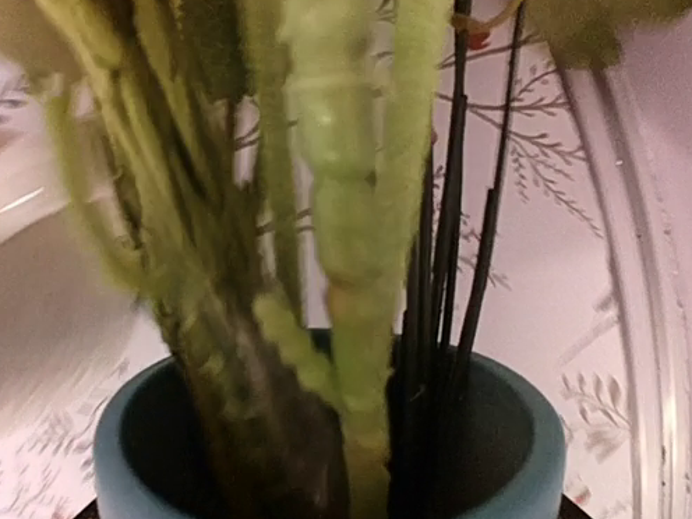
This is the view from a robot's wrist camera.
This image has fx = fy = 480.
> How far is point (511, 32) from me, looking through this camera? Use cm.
14.2
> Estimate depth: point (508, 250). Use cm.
14.6
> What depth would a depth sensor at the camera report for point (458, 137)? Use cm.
14.4
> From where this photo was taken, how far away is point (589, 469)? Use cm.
15.1
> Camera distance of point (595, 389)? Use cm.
14.9
